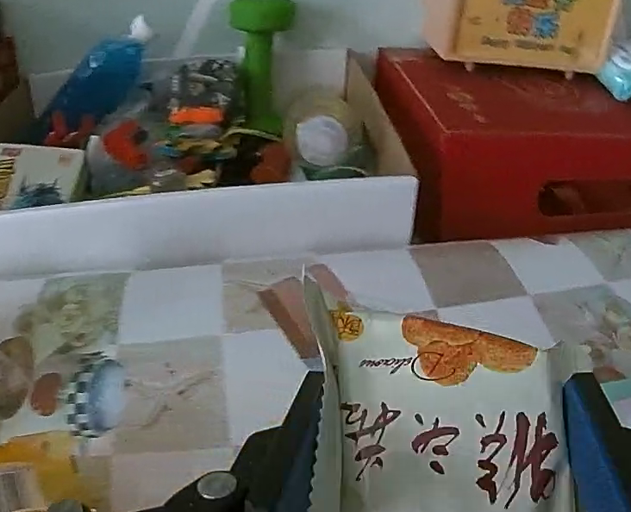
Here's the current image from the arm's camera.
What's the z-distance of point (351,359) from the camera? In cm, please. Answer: around 11.6 cm
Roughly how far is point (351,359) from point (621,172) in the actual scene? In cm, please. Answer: around 41.7 cm
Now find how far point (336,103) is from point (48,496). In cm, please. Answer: around 37.5 cm
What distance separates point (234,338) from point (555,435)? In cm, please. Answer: around 20.7 cm
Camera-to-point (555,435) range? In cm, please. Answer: around 9.7 cm
